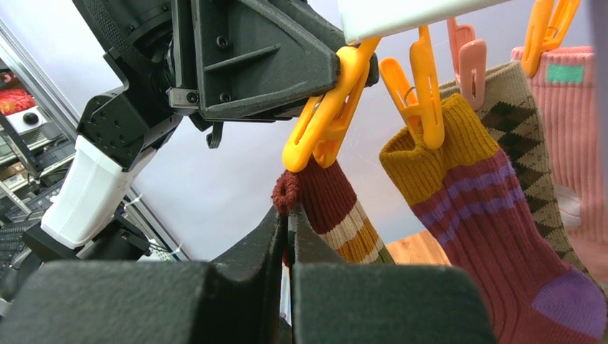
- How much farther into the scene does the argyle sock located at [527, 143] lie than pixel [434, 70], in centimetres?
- roughly 4.7 cm
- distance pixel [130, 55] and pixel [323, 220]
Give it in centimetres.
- roughly 18.3 cm
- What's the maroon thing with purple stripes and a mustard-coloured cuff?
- It's a knitted sock hanging from a clip.
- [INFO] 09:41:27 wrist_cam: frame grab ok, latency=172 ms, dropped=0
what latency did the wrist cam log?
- 172 ms
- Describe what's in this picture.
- A wrist camera view of dark gripper fingers near a row of knitted socks hanging from plastic clips, with another robot arm reaching in at the upper left.
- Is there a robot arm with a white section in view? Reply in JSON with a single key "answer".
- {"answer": "yes"}
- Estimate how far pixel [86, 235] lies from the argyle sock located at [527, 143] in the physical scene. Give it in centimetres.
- roughly 44.5 cm
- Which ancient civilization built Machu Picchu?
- The Inca
